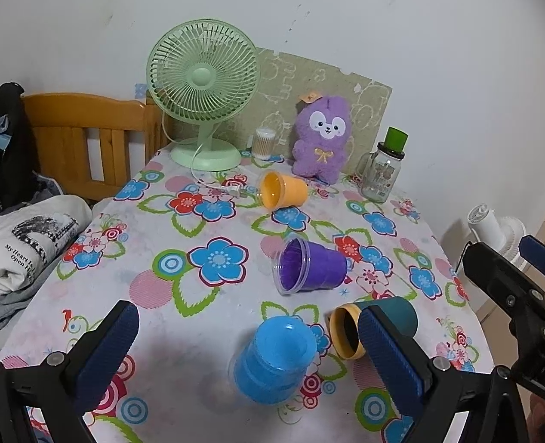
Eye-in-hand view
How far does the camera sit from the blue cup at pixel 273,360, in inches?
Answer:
about 7.2 inches
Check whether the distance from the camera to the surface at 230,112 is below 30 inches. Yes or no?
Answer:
yes
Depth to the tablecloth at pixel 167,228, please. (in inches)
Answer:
about 15.4 inches
